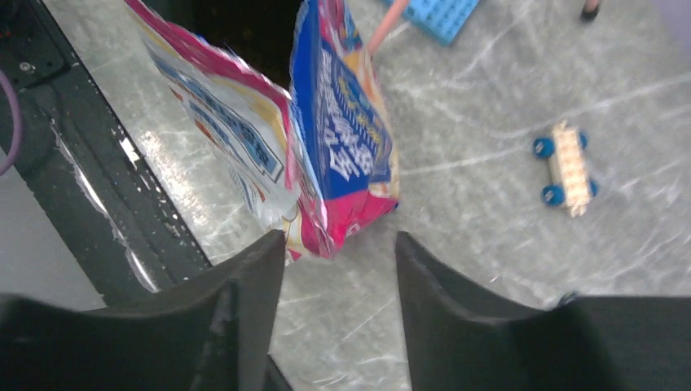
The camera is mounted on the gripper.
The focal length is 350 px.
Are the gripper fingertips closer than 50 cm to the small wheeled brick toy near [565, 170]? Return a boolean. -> true
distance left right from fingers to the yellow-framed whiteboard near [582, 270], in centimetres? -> yellow-framed whiteboard not visible
